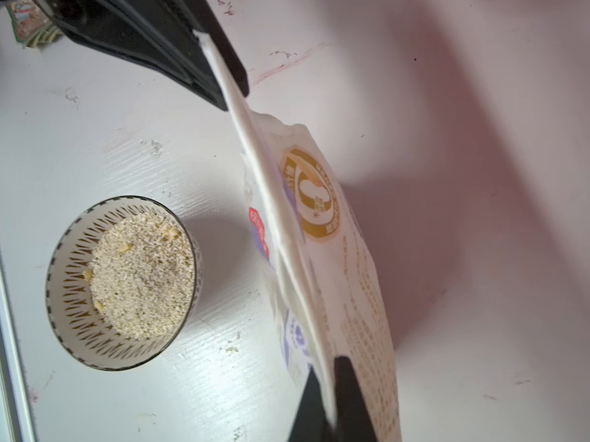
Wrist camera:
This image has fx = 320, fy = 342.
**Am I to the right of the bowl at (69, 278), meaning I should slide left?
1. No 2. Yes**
2

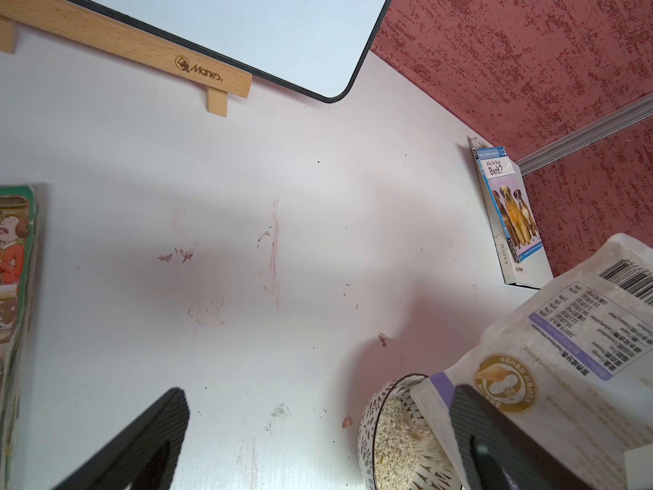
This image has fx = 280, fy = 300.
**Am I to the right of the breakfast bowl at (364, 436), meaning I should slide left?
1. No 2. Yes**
1

